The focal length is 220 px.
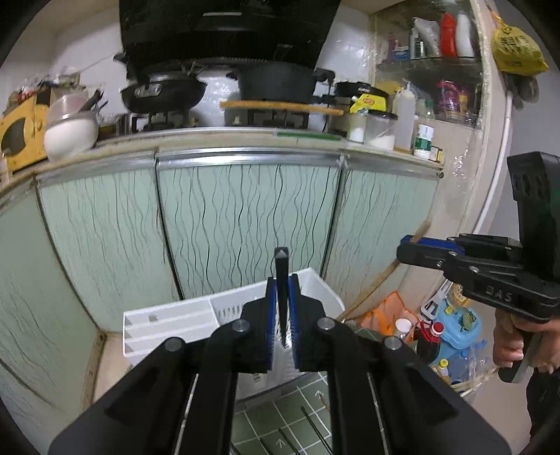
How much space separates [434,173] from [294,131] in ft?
1.67

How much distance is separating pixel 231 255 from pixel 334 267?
0.32m

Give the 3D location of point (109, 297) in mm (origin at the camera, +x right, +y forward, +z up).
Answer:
(-584, 538, -224)

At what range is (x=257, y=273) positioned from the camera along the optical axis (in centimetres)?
62.2

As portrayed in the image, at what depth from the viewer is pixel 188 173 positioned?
0.44 meters

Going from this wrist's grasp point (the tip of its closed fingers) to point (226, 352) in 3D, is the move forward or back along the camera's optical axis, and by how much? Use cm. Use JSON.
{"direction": "back", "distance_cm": 6.7}

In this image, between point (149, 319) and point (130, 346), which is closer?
point (130, 346)

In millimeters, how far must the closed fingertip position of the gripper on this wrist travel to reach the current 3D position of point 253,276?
508

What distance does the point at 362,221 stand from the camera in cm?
59.7

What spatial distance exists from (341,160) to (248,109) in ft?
1.34

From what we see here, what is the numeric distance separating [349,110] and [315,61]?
1.044ft

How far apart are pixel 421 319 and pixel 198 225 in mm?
892

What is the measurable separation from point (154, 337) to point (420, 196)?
788 millimetres

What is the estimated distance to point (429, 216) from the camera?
2.232ft

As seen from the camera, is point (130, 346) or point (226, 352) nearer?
point (226, 352)

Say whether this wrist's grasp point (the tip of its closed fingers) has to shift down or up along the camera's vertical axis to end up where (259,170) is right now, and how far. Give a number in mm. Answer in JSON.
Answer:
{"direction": "up", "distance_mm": 176}

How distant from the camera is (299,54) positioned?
27.91 inches

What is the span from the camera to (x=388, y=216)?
61.6cm

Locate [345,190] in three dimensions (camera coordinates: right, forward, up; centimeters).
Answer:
(17.1, 53.4, 10.8)

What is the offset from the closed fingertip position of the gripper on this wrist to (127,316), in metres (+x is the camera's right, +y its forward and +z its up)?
(-0.160, 0.042, -0.055)

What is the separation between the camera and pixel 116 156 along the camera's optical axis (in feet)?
1.21

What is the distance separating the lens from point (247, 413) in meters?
0.24

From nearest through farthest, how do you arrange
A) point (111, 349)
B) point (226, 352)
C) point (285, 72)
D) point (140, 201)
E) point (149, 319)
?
point (226, 352)
point (149, 319)
point (140, 201)
point (285, 72)
point (111, 349)

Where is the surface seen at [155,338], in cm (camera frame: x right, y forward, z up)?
(-11.8, 16.1, -10.1)

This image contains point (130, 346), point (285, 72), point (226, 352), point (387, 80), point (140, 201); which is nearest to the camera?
point (226, 352)

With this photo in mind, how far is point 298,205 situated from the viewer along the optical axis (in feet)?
1.78

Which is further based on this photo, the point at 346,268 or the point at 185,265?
the point at 346,268
